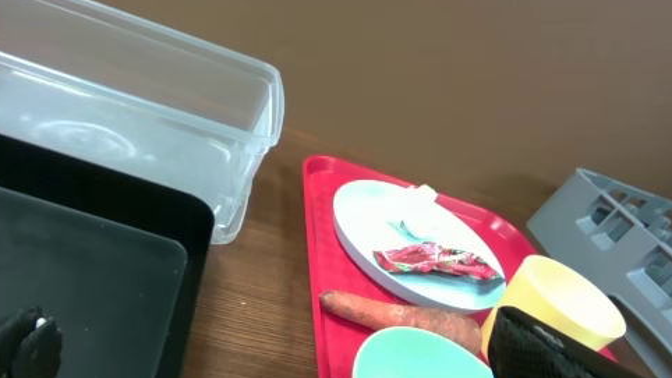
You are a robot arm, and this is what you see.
Q1. Assuming the plate seen at (364, 198) stays put, should the carrot seen at (374, 314) be carried down or up in the picture to reach it?
A1. Up.

Q2. Does the straight-line distance between the gripper's fingertips and the red tray seen at (336, 274) exceed 6 in? Write 1 for yes and 0 for no.
A2. 1

Q3. left or right: gripper position relative to the plate seen at (364, 198) in the image?
A3. Left.

